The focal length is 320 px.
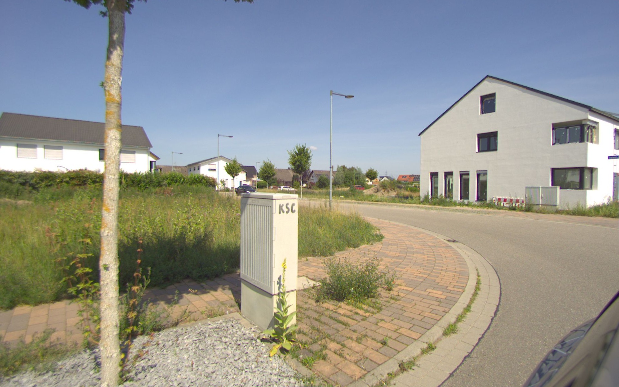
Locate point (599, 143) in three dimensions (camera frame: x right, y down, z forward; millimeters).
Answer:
(18170, -2781, 19781)

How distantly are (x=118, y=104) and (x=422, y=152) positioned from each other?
2954 cm

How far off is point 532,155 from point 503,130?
266cm

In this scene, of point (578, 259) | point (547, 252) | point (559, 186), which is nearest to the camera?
point (578, 259)

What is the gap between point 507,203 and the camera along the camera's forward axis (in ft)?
65.4

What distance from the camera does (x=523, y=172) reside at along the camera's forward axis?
22180 millimetres

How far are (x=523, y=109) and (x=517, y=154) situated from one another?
2.97m

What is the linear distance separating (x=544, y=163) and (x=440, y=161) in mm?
7719

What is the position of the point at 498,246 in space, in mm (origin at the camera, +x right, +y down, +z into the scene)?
(5293, 1486, 8785)

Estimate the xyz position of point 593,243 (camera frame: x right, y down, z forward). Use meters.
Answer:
(8.04, 1.44, 8.94)

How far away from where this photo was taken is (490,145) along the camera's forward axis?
2438 centimetres

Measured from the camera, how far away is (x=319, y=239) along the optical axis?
755cm

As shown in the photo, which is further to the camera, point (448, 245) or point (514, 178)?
point (514, 178)

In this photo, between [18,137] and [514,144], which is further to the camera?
[18,137]

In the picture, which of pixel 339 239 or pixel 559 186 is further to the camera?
pixel 559 186

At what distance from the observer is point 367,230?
10.2 meters

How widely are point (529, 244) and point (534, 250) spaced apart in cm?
89

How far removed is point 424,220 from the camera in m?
14.9

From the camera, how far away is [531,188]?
18.3m

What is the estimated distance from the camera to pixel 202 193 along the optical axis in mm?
25274

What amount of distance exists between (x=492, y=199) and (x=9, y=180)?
33185mm

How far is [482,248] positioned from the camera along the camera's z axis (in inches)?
333

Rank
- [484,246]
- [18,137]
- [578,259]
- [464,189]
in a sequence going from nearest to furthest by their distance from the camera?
[578,259]
[484,246]
[464,189]
[18,137]
